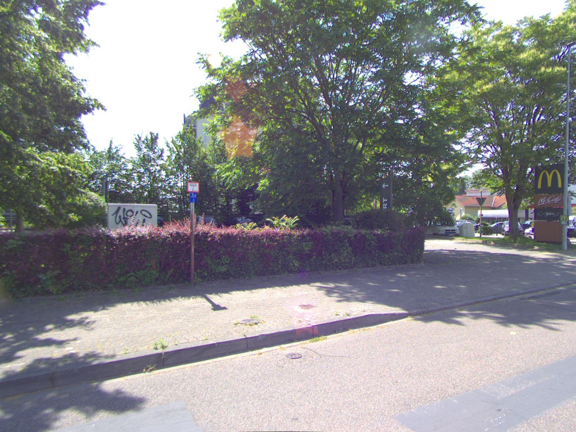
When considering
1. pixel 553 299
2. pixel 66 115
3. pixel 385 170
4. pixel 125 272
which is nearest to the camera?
pixel 125 272

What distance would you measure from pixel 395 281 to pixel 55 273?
7.01 metres

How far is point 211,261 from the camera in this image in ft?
25.1

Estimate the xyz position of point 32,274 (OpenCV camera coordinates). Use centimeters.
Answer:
(-424, 93, 583)

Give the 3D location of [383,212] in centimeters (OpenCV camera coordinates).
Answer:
(316, -10, 1179)

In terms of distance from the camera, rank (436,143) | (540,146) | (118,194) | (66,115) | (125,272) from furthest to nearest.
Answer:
1. (118,194)
2. (540,146)
3. (436,143)
4. (66,115)
5. (125,272)

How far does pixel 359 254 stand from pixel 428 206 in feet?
72.2

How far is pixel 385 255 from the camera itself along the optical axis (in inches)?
422

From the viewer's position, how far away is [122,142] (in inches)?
1165

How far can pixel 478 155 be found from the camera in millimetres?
23373

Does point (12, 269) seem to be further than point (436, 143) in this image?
No

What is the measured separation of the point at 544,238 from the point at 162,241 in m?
21.6

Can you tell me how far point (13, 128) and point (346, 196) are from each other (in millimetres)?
11419

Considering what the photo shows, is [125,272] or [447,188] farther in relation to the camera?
[447,188]

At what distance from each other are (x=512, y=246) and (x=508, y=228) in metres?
5.43

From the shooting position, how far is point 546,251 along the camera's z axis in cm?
1646

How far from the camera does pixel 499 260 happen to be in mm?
12855

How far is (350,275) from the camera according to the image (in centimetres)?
884

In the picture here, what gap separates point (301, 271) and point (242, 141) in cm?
1090

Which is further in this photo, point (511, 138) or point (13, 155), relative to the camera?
point (511, 138)

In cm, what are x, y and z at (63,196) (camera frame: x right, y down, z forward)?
(-563, -47, 884)

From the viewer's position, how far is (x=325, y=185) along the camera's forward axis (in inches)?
595

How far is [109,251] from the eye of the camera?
6.51 m
